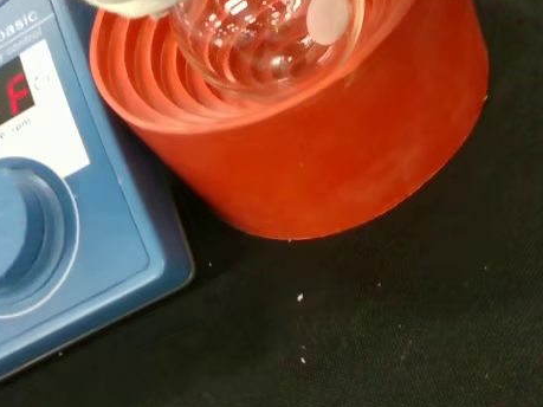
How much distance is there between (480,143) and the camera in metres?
0.182

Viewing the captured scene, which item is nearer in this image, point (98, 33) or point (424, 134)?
point (424, 134)

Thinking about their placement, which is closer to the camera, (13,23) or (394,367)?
(394,367)

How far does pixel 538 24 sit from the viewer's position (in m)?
0.194

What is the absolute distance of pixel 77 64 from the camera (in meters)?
0.190

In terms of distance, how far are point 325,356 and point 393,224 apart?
37 millimetres

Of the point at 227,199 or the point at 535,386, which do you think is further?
the point at 227,199

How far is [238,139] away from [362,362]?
0.058 meters

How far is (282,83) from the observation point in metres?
0.171

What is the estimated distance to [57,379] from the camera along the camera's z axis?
199 mm

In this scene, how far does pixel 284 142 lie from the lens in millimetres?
158

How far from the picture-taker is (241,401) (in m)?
0.172

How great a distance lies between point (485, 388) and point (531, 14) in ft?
0.341

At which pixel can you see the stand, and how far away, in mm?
(312,137), 158 mm

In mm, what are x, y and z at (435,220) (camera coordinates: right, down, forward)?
(40, 4, 176)

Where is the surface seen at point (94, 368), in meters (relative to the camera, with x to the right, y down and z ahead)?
(-0.048, 0.045, 0.196)

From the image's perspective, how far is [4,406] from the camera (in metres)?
0.202

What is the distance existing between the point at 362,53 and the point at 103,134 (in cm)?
7.1
